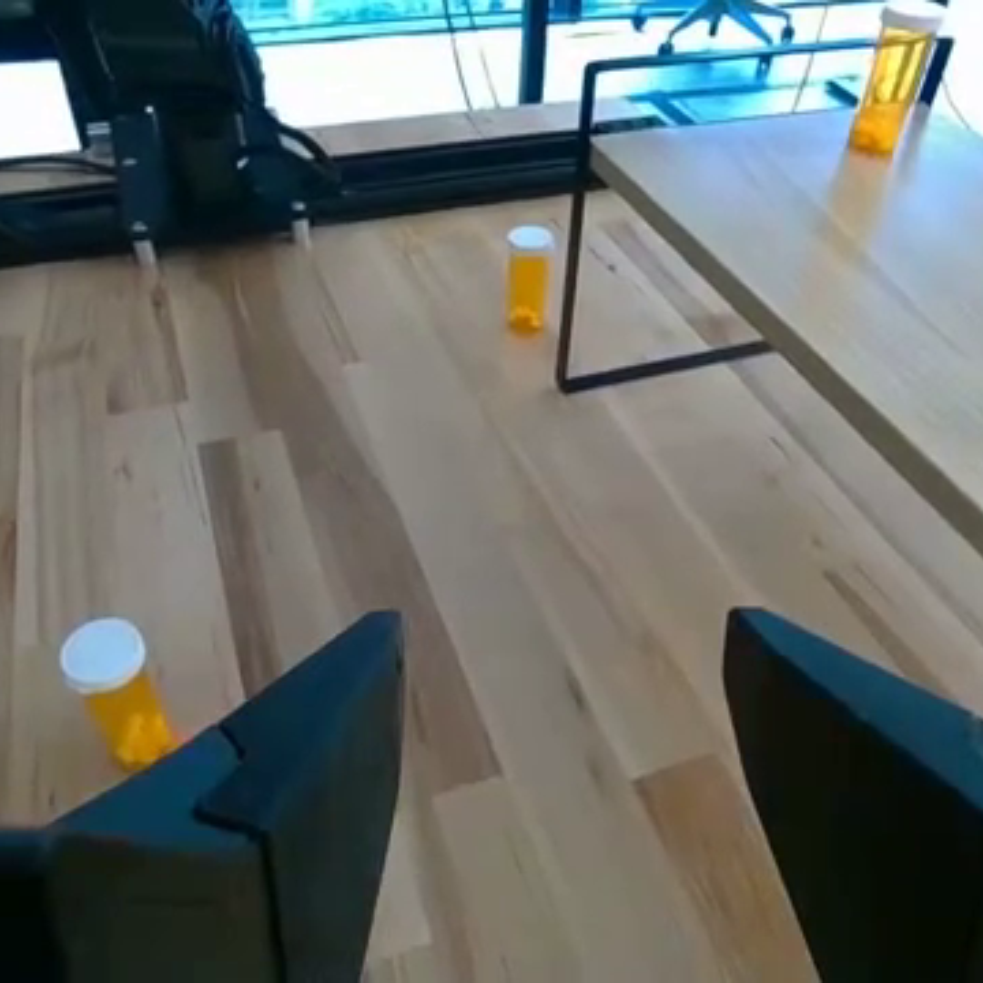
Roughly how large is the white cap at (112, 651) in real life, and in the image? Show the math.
Physical size ≈ 2.7 cm
Edges: (61, 668), (142, 642)
Size in the image = √((142 − 61)² + (668 − 642)²) = 85 px
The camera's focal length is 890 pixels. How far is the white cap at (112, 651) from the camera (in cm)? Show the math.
Depth = focal length × physical size / size in the image = 890 × 2.7 / 85 = 28.3 cm
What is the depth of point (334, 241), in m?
0.62
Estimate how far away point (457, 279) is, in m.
0.59
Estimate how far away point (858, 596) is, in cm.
40.5
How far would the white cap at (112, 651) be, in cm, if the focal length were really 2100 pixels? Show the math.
Depth = focal length × physical size / size in the image = 2100 × 2.7 / 85 = 66.7 cm
